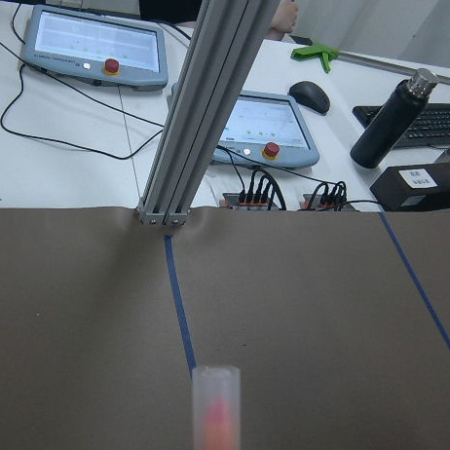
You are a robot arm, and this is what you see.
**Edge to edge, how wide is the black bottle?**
68 millimeters

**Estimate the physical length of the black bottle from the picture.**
229 millimeters

